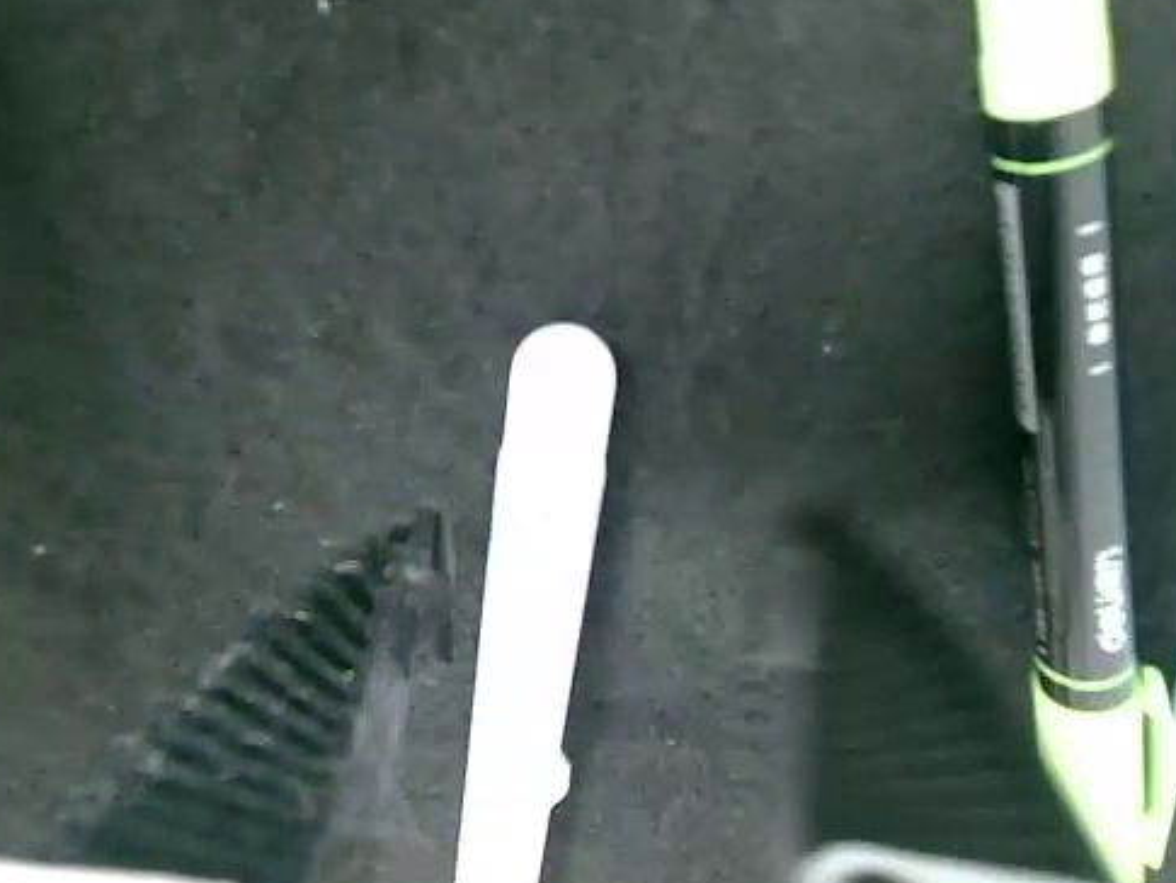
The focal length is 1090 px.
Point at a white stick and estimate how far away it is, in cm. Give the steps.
Position in the image: (546, 498)
Edges: (479, 657), (573, 668)
Apparent size = sqrt((573 - 479)^2 + (668 - 657)^2) = 95 px
Physical size: about 1.2 cm
Depth = focal length * physical size / apparent size = 1090 * 1.2 / 95 = 13.8 cm
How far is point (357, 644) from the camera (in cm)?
10.9
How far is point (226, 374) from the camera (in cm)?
12.9
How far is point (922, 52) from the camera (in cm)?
10.6
